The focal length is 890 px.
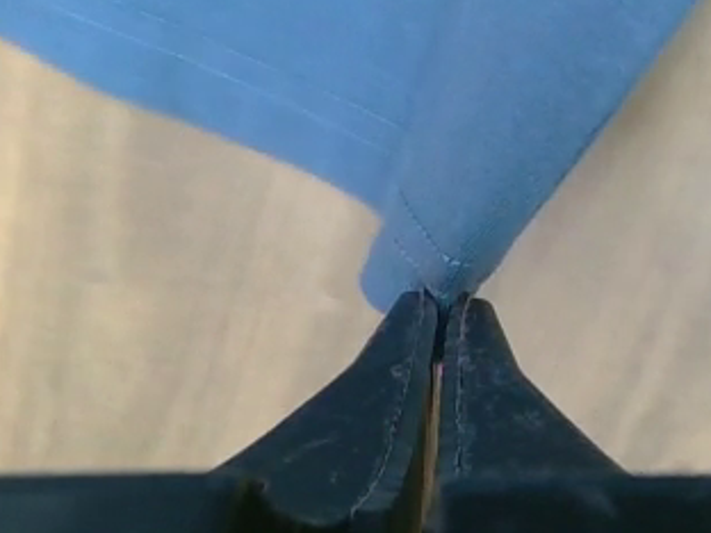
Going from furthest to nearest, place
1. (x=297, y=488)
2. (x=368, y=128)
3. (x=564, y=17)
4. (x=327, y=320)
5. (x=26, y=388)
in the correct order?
(x=26, y=388)
(x=327, y=320)
(x=368, y=128)
(x=564, y=17)
(x=297, y=488)

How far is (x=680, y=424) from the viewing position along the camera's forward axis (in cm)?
20.9

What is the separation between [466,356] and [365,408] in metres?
0.020

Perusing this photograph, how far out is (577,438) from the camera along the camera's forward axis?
87mm

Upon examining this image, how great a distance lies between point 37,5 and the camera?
0.207m

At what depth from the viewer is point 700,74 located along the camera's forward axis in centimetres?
17.0

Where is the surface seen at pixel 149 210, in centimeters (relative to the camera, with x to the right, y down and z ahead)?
(-4.9, -1.4, 22.4)

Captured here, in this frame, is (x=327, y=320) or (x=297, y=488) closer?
(x=297, y=488)

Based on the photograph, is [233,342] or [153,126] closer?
[153,126]

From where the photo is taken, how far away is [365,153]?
200mm

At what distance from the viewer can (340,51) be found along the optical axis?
0.191m

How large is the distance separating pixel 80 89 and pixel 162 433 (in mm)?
98

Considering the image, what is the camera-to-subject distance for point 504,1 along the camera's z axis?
0.176m

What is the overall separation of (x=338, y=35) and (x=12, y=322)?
0.411 ft

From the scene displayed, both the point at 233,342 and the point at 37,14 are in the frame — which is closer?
the point at 37,14

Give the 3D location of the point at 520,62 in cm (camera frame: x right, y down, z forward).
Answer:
(3.4, -4.2, 18.1)

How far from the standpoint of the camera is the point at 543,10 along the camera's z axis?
174 mm

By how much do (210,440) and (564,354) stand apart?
10.2 cm

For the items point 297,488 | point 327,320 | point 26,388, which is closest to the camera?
point 297,488

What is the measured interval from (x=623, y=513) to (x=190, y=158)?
190mm

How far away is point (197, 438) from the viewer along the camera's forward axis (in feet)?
0.837

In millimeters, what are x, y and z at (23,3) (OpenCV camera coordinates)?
(-73, -59, 207)
